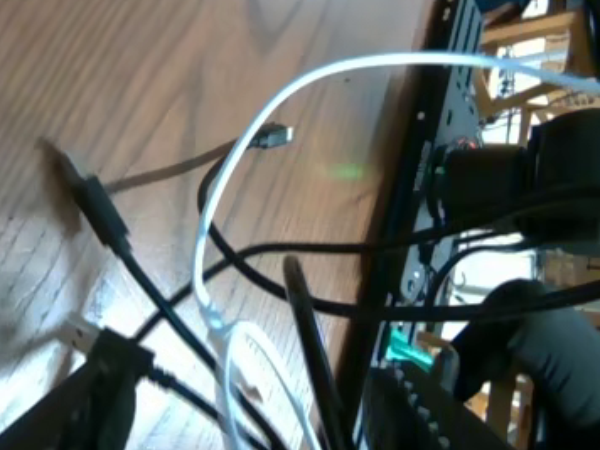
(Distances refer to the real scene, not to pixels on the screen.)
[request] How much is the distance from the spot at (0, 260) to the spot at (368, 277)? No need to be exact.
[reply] About 0.27 metres, straight-line.
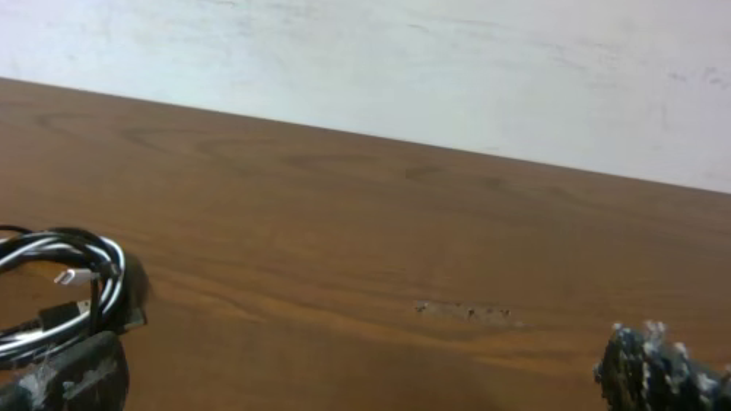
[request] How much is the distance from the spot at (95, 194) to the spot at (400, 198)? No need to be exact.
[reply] About 0.29 metres, straight-line.
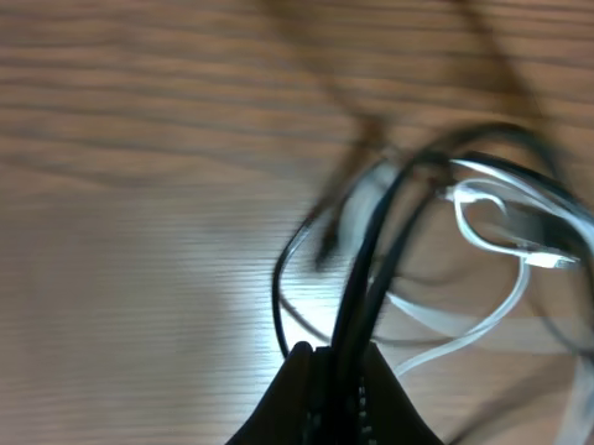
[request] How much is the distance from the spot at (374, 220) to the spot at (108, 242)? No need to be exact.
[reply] About 0.15 metres, straight-line.
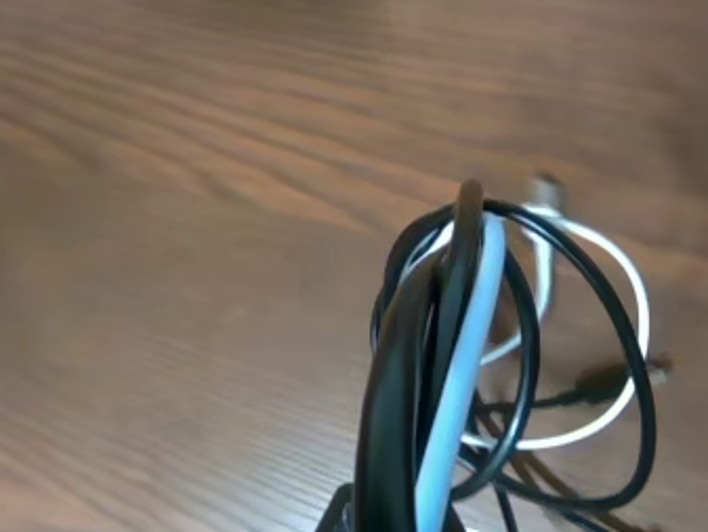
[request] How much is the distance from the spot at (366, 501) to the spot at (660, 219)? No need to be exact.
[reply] About 0.25 metres, straight-line.
